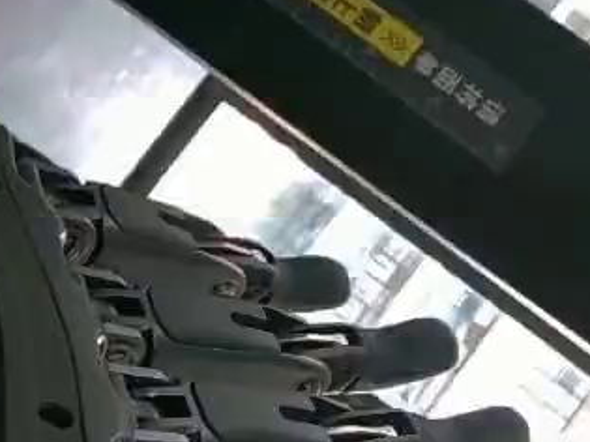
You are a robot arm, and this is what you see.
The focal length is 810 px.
<question>What's the length of the vector from the surface at column 474, row 143 to the surface at column 29, row 111? (in centimetres) Leave out the unit.</question>
<answer>38.4</answer>
<question>Tell me if the surface at column 75, row 58 is beyond 100 centimeters from the camera.</question>
<answer>Nope.</answer>
<question>What's the camera depth reading for the surface at column 29, row 111? (in centimetres) Leave out the unit.</question>
<answer>68.8</answer>
<question>Which is the more faraway one, the surface at column 501, row 313 or the surface at column 456, row 208?</question>
<answer>surface at column 501, row 313</answer>
<question>How far away from the viewer does the surface at column 205, row 51 sit? (in centimetres) Leave out the unit.</question>
<answer>51.3</answer>
<question>Could you estimate how far the surface at column 448, row 139 is from the camera? (in centimetres) Leave out the unit.</question>
<answer>48.6</answer>
